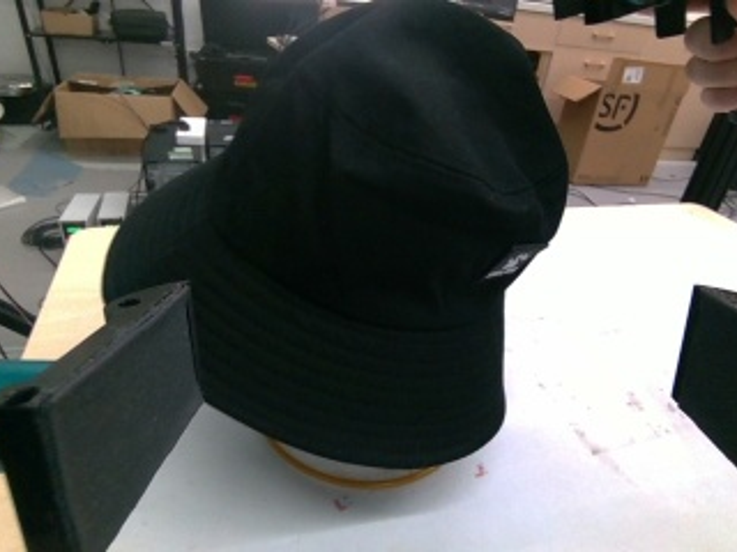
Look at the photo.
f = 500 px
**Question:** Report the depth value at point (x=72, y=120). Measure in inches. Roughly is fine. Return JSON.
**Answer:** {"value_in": 92}

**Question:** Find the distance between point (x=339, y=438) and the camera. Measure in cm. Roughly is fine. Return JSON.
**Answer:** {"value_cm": 23}

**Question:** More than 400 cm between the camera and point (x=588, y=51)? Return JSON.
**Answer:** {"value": false}

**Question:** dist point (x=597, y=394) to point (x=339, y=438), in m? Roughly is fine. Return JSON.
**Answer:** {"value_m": 0.27}

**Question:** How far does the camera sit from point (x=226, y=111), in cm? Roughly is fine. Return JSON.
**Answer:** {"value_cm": 282}

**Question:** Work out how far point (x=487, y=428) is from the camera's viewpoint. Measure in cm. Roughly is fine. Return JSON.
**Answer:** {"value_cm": 27}

